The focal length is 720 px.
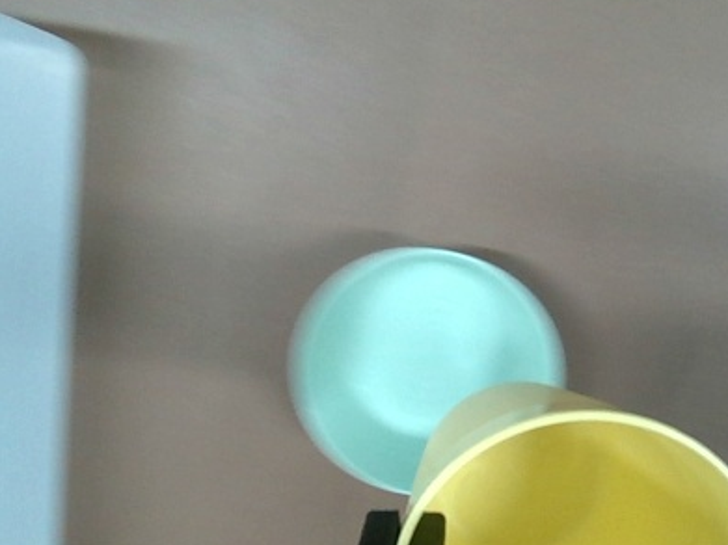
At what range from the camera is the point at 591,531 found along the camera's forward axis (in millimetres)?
214

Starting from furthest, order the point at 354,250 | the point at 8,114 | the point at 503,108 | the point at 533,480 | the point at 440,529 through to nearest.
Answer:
1. the point at 354,250
2. the point at 503,108
3. the point at 8,114
4. the point at 533,480
5. the point at 440,529

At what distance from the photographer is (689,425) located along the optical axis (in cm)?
35.8

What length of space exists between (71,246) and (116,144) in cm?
5.9

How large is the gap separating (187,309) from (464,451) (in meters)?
0.27

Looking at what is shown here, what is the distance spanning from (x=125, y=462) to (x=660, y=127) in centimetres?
33.0

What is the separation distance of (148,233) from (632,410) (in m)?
0.27

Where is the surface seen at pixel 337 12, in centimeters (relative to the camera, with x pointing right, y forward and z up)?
(-1.1, 34.8, 12.2)

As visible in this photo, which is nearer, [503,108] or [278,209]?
[503,108]

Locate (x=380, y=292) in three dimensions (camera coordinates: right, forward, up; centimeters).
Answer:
(0.9, 36.7, -1.1)

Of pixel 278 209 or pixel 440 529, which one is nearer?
pixel 440 529

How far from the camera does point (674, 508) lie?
0.598 feet

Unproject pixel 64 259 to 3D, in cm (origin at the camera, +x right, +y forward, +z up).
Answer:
(-15.2, 38.9, 0.6)

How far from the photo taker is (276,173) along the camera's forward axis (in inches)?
14.42

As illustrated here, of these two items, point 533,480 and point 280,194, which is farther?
point 280,194

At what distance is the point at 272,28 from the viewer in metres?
0.35

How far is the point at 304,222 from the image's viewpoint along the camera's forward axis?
1.209 feet

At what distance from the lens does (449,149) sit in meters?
0.35

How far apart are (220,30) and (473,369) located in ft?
0.68

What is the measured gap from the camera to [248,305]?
38.1cm

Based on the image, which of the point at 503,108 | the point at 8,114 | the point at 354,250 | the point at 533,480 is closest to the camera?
the point at 533,480

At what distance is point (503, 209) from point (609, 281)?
0.07m

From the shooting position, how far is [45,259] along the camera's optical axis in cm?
36.9
